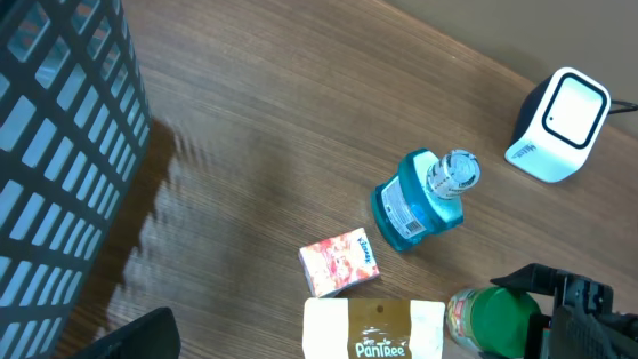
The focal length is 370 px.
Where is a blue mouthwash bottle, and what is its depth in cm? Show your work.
Pixel: (417, 201)
Edges: (409, 155), (445, 230)
Size in pixels = √((445 − 409)² + (230 − 155)²) = 83 px
True size ≈ 7.2 cm
Distance from the camera = focal length × true size ÷ size in pixels = 370 × 7.2 ÷ 83 = 32.1 cm
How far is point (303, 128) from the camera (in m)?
0.446
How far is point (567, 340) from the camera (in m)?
0.087
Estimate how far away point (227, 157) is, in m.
0.413
